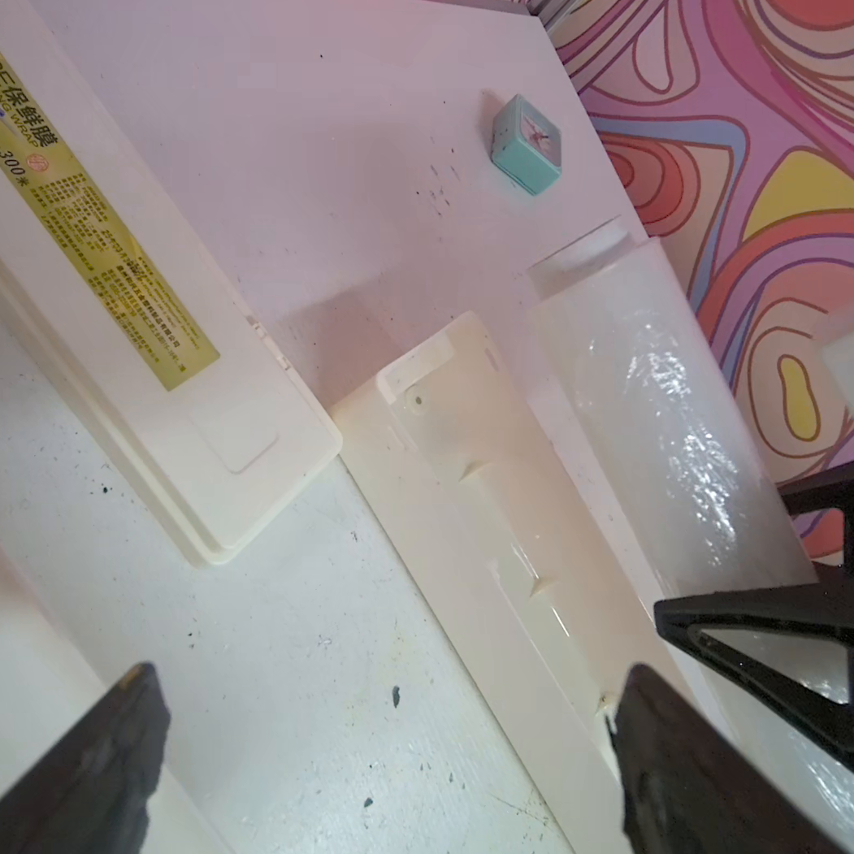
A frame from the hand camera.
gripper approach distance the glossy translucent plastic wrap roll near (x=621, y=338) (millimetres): 133
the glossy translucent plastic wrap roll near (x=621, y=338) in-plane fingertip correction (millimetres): 92 right; 8 up
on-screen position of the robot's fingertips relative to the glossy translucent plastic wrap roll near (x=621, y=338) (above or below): below
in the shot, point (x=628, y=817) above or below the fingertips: below
